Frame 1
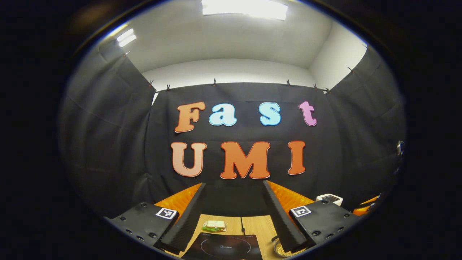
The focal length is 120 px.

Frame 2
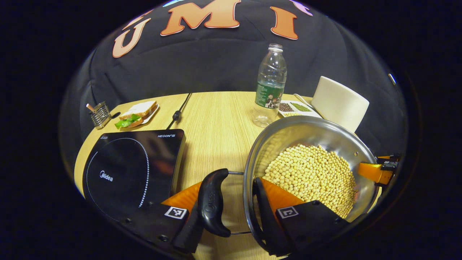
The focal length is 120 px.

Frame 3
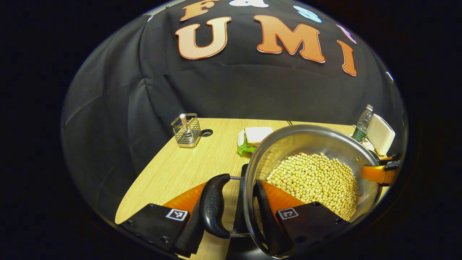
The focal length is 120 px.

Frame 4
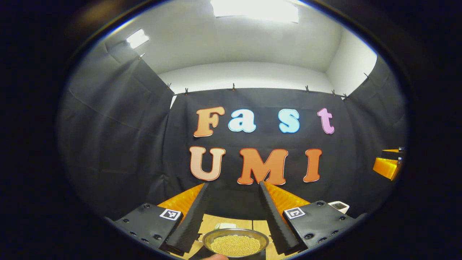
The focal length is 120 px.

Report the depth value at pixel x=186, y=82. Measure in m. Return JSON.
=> {"result_m": 2.215}
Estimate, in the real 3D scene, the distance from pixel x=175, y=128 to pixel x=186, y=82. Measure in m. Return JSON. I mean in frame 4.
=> {"result_m": 1.717}
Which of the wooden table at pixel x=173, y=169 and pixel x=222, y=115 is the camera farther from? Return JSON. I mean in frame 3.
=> {"result": "pixel x=222, y=115"}
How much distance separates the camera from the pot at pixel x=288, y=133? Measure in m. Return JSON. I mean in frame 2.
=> {"result_m": 0.185}
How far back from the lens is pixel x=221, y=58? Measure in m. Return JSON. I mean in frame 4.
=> {"result_m": 2.175}
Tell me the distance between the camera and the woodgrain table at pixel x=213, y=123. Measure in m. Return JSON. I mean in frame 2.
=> {"result_m": 0.299}
